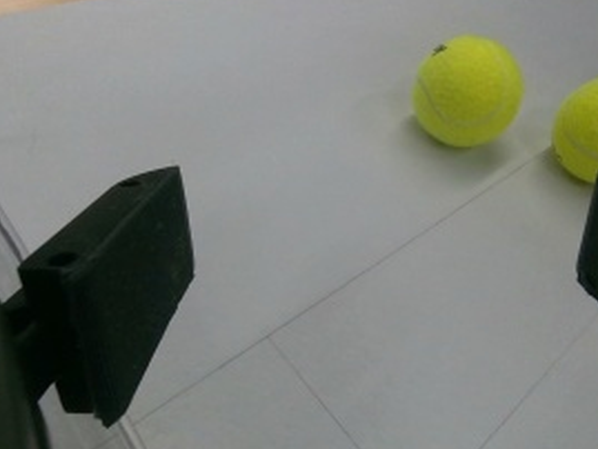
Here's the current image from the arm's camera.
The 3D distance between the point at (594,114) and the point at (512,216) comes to 2.9 inches.
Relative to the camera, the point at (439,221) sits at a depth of 10.4 inches.
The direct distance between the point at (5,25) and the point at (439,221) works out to 12.3 inches.
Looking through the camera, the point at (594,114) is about 10.3 inches away.
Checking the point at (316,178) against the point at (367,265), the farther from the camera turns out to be the point at (316,178).
